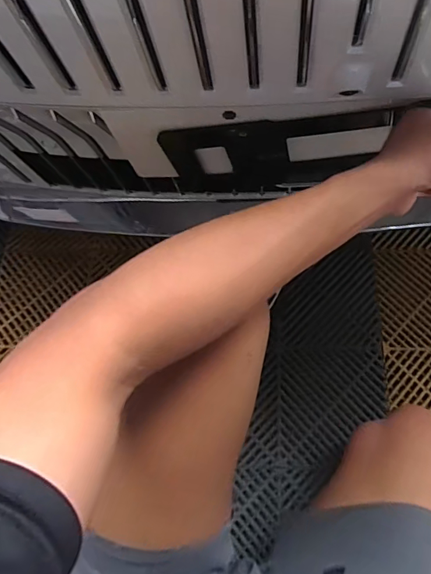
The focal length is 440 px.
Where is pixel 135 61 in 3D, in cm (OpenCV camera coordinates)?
(-6.7, -19.0, 34.2)

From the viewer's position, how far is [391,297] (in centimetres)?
85.0

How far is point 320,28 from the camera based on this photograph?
293 millimetres

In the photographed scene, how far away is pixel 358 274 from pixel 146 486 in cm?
61.8

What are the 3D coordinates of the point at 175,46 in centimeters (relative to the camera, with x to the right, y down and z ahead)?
(-3.2, -19.2, 32.1)

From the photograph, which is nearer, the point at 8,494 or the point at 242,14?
the point at 8,494

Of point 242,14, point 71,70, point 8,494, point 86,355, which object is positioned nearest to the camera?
point 8,494

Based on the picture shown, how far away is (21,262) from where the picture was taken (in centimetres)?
97.2

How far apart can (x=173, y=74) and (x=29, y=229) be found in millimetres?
701

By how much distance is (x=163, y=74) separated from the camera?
1.158 feet

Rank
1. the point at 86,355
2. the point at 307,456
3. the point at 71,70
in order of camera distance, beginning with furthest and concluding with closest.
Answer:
the point at 307,456
the point at 71,70
the point at 86,355

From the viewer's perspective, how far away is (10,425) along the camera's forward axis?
0.753 ft

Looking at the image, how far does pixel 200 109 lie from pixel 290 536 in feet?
1.728

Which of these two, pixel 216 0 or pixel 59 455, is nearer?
pixel 59 455

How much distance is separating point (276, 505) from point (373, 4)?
76.5 centimetres

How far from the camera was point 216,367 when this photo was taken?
35.7 cm

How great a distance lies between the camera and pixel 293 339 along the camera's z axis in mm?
868

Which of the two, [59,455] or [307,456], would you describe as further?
[307,456]

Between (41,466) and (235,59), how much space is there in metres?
0.299

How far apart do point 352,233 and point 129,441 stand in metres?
0.236

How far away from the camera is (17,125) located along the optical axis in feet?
1.652

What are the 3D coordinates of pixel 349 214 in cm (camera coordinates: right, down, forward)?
(10.3, -5.7, 32.1)

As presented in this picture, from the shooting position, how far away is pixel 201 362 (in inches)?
13.96
